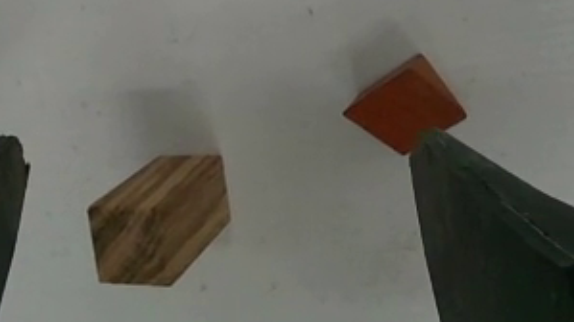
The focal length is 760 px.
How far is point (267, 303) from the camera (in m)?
0.317
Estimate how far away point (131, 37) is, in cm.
31.6
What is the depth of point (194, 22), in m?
0.304
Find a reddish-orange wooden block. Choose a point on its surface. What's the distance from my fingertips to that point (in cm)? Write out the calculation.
Where the fingertips would meet: pixel (217, 147), depth ≈ 14.9 cm
Reddish-orange wooden block: pixel (407, 102), depth ≈ 26.3 cm
Forward = object depth − fingertip depth = 26.3 − 14.9 = 11.4 cm
Right of the fingertips ≈ 6.2 cm
Down from the fingertips ≈ -0.1 cm
Distance = √(forward² + right² + down²) = √(11.4² + 6.2² + (-0.1)²) = 13.0 cm
